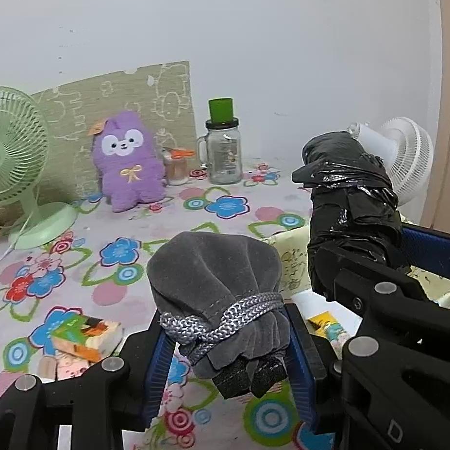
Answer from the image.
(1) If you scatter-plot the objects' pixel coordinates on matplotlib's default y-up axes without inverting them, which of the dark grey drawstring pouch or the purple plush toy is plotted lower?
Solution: The purple plush toy.
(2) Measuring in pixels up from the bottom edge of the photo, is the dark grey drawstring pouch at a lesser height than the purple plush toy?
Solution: Yes.
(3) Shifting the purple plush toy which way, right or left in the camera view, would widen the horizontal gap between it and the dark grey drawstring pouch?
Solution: Left.
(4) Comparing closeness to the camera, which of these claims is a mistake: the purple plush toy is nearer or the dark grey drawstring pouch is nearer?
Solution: The purple plush toy is nearer.
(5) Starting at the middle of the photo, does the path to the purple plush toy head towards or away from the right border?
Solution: Away from.
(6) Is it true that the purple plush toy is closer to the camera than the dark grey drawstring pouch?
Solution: No.
